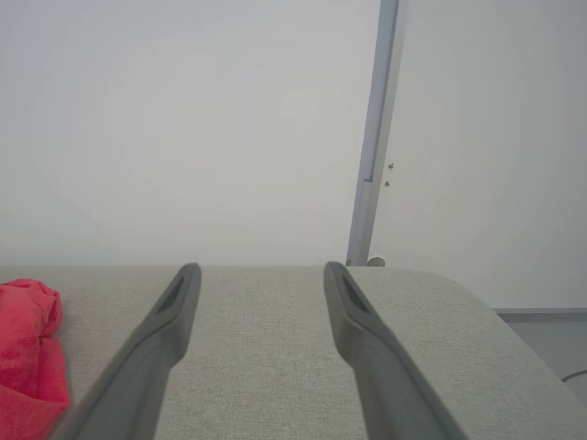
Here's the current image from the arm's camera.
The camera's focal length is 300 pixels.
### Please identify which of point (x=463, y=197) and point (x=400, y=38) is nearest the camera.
Point (x=400, y=38).

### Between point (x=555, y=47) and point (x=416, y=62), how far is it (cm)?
~27.0 cm.

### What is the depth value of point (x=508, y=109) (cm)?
~64.8 cm.

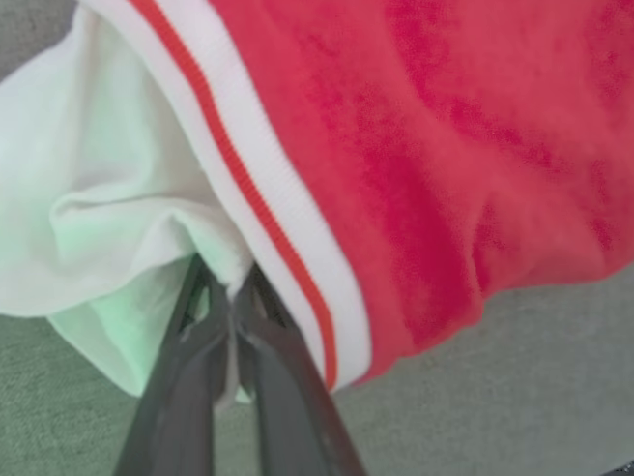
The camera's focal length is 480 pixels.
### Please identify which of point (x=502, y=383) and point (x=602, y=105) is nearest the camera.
Point (x=602, y=105).

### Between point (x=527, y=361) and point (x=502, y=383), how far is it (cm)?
~1.3 cm.

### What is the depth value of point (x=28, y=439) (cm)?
~11.6 cm.

